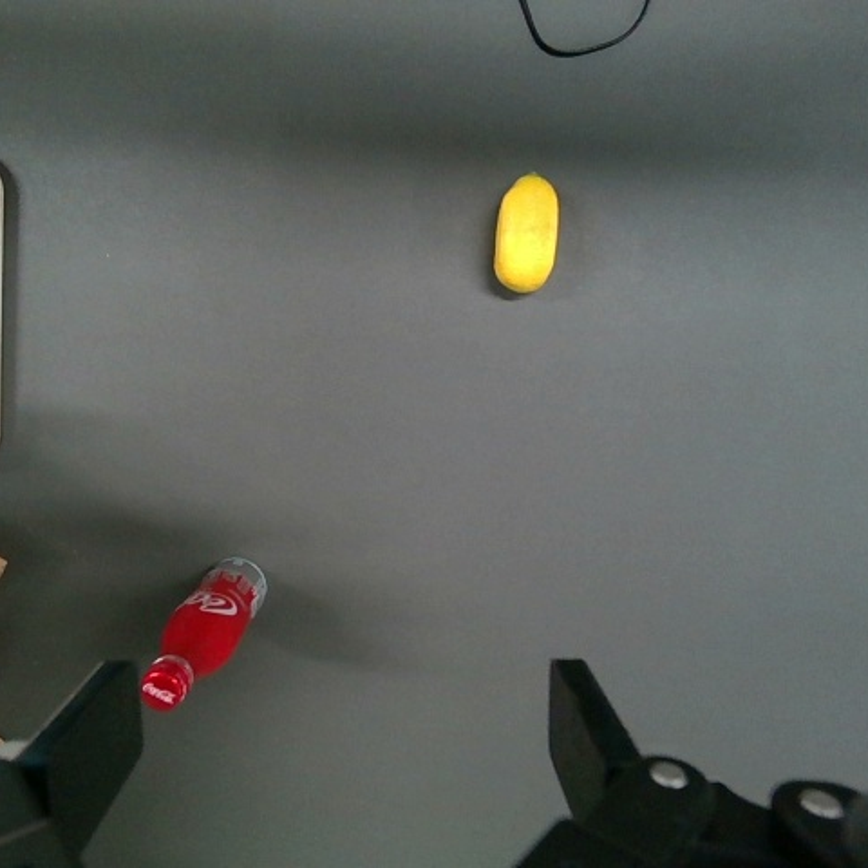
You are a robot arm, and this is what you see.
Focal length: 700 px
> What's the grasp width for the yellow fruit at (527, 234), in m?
The real width of the yellow fruit at (527, 234) is roughly 0.046 m.
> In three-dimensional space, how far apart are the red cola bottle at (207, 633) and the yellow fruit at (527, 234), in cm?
The segment joining the red cola bottle at (207, 633) and the yellow fruit at (527, 234) has a length of 37.0 cm.
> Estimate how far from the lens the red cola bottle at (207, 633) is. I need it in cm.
The camera sees the red cola bottle at (207, 633) at a depth of 48.5 cm.
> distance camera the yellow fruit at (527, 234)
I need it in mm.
The distance from the camera to the yellow fruit at (527, 234) is 518 mm.
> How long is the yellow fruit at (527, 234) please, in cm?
The span of the yellow fruit at (527, 234) along its longest direction is 9.2 cm.
